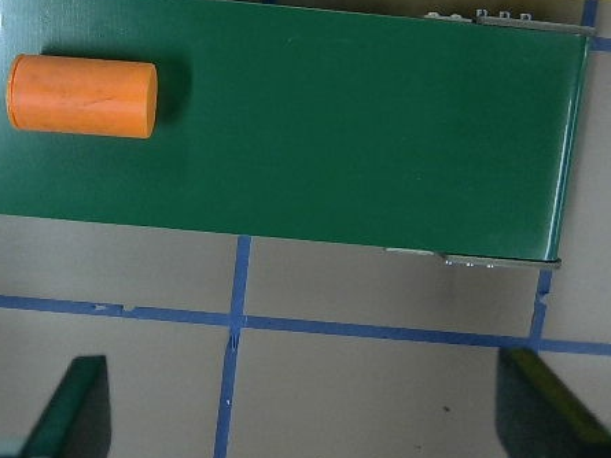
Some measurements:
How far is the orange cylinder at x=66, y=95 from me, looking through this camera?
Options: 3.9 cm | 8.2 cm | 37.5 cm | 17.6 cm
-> 37.5 cm
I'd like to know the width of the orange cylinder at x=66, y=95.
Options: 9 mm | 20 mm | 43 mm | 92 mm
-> 43 mm
